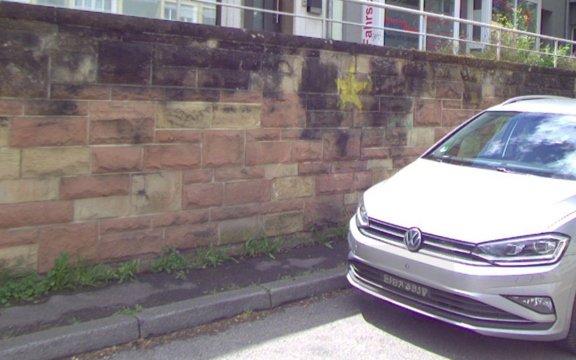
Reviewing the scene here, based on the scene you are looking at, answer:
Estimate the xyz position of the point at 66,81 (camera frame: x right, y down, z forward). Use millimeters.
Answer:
(-1501, -646, 4100)

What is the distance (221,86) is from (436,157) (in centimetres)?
182

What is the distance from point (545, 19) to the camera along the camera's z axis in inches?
670

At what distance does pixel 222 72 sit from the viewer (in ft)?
16.0

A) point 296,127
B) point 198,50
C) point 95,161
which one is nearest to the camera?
point 95,161

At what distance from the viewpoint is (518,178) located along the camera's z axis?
4.13m

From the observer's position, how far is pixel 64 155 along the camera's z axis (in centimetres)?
418

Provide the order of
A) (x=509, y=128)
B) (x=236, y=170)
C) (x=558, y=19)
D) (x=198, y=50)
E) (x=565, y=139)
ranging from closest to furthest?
(x=198, y=50)
(x=236, y=170)
(x=509, y=128)
(x=565, y=139)
(x=558, y=19)

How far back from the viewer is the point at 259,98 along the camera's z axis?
5.16 metres

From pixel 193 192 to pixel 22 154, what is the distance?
1.34m

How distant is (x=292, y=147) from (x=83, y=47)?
6.75 feet

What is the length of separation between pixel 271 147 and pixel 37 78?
2.03 metres

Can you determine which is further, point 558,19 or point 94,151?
point 558,19

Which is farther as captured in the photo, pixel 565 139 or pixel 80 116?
pixel 565 139

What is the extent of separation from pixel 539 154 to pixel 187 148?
11.0ft

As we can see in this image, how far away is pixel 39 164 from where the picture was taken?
4.08 metres

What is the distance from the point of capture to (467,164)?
15.1 ft

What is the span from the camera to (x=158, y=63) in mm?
4529

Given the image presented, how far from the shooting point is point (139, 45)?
14.3 feet

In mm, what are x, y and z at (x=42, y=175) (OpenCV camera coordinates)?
(-1643, -41, 4127)

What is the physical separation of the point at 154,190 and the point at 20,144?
0.99 metres

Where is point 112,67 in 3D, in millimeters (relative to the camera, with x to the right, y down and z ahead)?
(-1247, -771, 4291)

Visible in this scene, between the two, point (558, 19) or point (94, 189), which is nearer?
point (94, 189)
